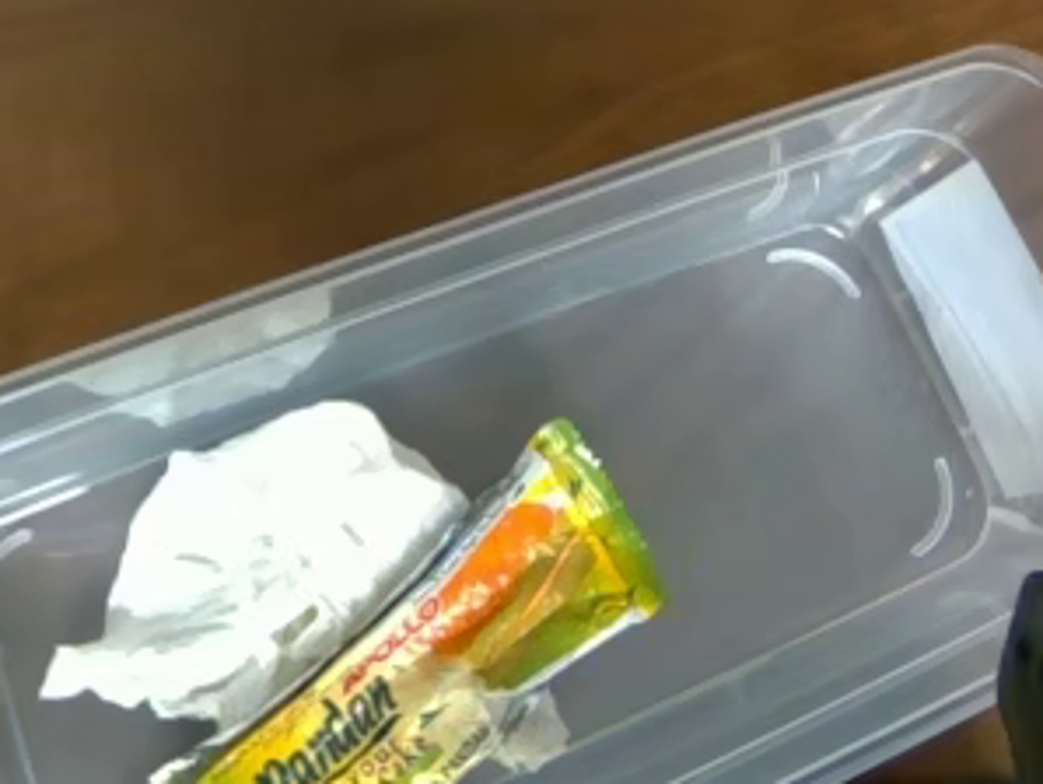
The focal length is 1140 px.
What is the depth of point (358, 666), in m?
0.278
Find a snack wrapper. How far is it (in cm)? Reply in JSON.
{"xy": [537, 586], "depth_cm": 28.1}
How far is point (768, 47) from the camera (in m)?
0.384
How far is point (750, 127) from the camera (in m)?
0.267
